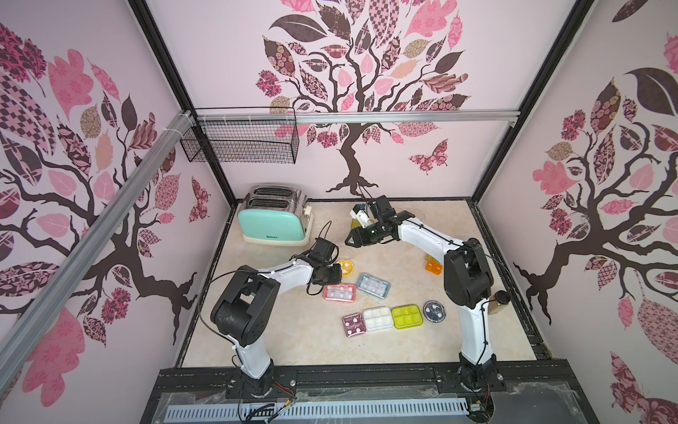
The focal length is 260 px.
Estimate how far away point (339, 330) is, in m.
0.851
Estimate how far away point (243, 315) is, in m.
0.480
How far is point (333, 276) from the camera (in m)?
0.860
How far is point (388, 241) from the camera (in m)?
0.842
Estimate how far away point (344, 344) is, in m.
0.824
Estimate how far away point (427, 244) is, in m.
0.628
